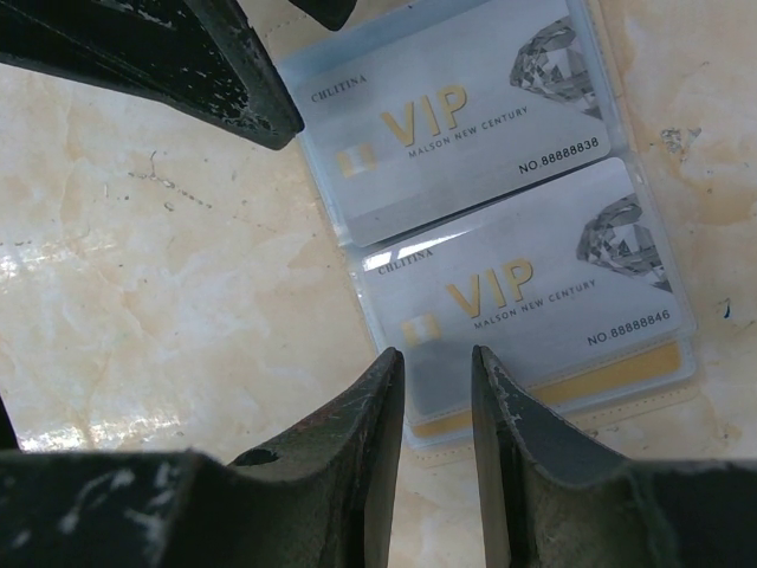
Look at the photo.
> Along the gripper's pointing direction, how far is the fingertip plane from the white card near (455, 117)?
around 5.9 centimetres
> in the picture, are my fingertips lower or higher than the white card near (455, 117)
lower
